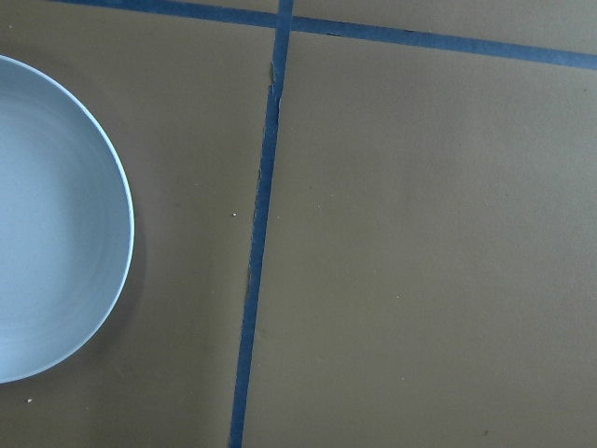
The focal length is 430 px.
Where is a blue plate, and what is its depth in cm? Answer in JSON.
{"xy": [67, 228], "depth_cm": 31.1}
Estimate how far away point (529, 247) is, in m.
0.325
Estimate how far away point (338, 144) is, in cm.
31.4
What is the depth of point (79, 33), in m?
0.302
